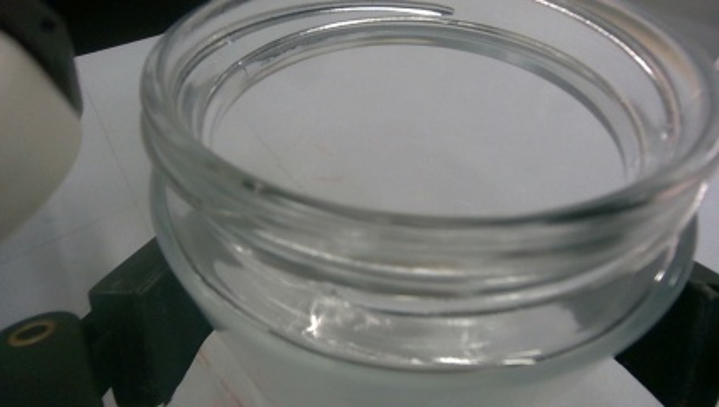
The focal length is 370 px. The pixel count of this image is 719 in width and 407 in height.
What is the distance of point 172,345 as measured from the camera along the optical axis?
0.227 ft

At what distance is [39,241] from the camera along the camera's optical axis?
0.719 ft

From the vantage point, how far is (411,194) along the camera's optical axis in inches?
9.05

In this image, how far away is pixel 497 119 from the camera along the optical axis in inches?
10.14

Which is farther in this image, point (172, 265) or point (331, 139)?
point (331, 139)

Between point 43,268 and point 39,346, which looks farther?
point 43,268

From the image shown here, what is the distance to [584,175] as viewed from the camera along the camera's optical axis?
0.786ft

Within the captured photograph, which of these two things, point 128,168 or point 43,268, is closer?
point 43,268

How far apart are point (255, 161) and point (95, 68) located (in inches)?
9.58

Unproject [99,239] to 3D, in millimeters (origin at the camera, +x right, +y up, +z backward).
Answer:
(-155, -21, -218)

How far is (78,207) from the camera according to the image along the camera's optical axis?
9.31 inches

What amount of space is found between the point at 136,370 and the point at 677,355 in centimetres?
9.7

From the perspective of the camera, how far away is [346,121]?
255 millimetres

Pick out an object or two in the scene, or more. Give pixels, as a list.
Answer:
- clear glass jar (423, 204)

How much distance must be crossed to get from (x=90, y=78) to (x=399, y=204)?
321 mm

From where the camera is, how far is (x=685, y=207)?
0.229 m

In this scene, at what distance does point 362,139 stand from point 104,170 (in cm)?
18.4

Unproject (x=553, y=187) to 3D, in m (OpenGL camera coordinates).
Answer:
(0.125, 0.011, -0.234)
